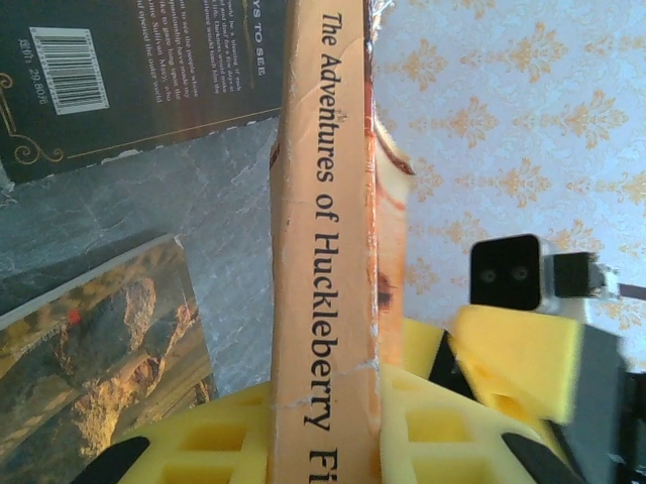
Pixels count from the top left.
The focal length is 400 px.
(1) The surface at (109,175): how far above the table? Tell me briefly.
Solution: Measured up from the table, the surface at (109,175) is at 0.000 m.
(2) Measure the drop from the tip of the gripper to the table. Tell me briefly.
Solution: The tool tip's height over the table is 0.141 m.
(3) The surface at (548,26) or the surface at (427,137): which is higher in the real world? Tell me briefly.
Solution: Of the surface at (548,26) and the surface at (427,137), the surface at (548,26) is higher.
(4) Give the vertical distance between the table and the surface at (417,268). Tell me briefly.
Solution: The surface at (417,268) is 0.031 m above the table.
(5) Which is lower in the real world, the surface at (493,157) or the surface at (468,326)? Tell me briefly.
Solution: Of the surface at (493,157) and the surface at (468,326), the surface at (493,157) is lower.
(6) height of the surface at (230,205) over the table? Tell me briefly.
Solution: The surface at (230,205) is 0.000 m above the table.
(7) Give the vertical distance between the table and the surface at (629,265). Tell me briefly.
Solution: The surface at (629,265) is 0.272 m above the table.
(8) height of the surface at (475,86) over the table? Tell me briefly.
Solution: The surface at (475,86) is 0.094 m above the table.
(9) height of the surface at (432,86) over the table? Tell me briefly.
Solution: Measured up from the table, the surface at (432,86) is at 0.044 m.
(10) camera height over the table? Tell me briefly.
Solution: The camera is 0.181 m above the table.
